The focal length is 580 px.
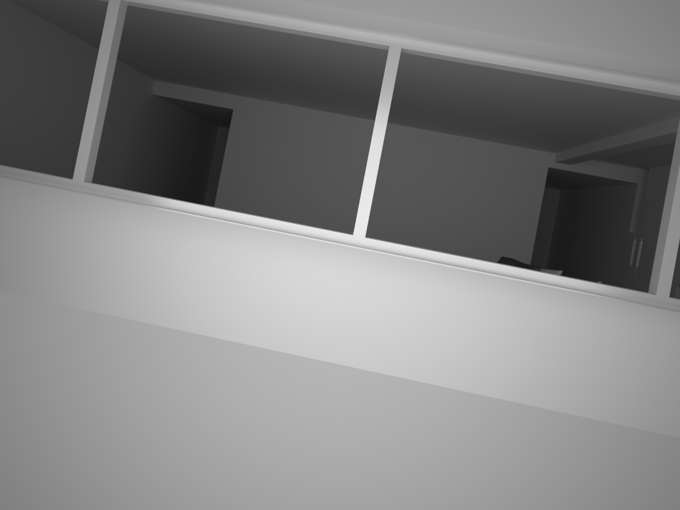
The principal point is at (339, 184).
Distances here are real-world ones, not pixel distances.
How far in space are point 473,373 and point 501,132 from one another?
4.91m

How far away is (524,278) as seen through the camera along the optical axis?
3750 millimetres

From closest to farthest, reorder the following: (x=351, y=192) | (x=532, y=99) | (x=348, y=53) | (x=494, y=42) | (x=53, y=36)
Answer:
(x=494, y=42) → (x=348, y=53) → (x=532, y=99) → (x=53, y=36) → (x=351, y=192)

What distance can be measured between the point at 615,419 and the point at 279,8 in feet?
12.1

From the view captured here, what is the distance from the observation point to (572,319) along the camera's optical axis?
4026 mm

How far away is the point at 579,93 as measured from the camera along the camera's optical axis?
5.32m

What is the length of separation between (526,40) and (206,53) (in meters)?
3.92

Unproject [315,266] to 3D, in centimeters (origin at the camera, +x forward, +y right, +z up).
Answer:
(416, -17, -58)

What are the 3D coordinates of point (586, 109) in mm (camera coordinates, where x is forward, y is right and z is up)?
(5912, 2494, 758)

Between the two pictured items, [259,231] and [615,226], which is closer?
[259,231]

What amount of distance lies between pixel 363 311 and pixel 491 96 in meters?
3.07

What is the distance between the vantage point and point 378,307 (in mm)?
4121

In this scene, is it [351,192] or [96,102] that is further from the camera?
[351,192]

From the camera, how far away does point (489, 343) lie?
406 centimetres

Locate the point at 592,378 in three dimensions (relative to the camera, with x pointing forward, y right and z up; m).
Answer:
(4.00, 1.73, -1.32)

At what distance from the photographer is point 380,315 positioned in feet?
13.5

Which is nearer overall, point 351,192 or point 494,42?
point 494,42

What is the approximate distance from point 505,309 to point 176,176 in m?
8.88

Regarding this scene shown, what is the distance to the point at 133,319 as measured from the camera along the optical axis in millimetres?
4243

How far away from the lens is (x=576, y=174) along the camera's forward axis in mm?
9576

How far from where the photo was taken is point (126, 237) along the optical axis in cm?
427

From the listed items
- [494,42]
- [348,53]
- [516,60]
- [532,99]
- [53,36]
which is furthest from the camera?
[53,36]

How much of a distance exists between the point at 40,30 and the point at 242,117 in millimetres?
3637
